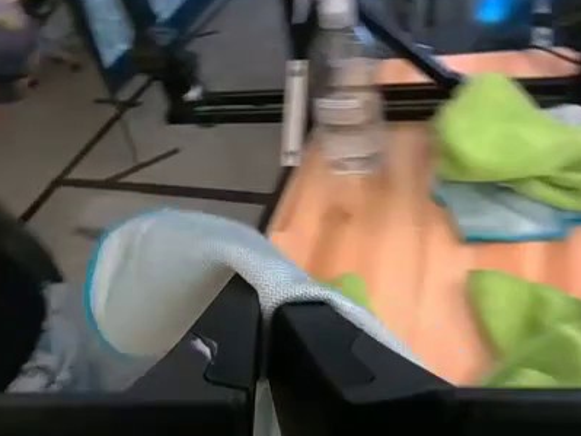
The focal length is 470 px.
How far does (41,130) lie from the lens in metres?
3.02

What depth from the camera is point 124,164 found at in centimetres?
247.5

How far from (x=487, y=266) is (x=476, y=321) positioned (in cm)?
6.9

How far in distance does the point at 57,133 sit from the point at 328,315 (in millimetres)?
3273

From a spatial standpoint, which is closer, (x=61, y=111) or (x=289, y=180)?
(x=289, y=180)

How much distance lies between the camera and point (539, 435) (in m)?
0.04

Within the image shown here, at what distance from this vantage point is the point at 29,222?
2.27 m

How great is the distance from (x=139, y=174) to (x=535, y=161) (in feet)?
6.97

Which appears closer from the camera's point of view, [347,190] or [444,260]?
[444,260]

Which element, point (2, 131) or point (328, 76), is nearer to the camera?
point (328, 76)

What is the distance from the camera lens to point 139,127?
2732mm

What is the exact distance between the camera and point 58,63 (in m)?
3.87

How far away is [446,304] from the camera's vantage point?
1.599 ft

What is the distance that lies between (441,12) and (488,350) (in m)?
2.82

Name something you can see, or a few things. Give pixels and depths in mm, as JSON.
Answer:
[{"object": "spray bottle", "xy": [344, 80], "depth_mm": 572}, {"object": "pale blue towel", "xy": [233, 271], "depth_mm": 106}]

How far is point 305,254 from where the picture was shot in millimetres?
567

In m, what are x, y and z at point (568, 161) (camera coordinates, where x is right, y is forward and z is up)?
(0.282, 0.529, 0.058)

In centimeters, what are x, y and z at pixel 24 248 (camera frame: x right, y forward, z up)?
(-41.2, 68.4, -4.7)
